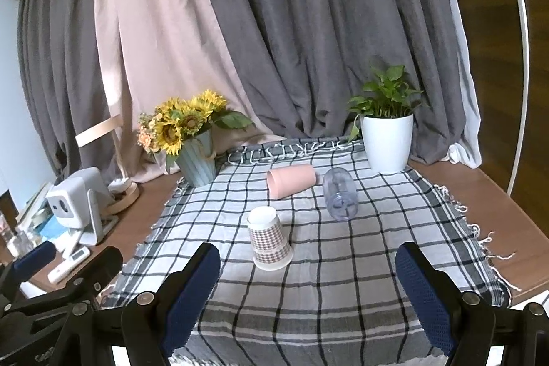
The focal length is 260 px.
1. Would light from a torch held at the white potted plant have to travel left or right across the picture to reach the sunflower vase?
Left
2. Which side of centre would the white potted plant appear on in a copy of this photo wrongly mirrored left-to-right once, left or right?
Left
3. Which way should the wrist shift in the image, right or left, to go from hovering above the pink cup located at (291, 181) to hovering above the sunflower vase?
Left
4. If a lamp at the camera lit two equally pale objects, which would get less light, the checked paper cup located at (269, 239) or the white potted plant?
The white potted plant
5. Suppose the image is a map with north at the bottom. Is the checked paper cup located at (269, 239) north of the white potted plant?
Yes
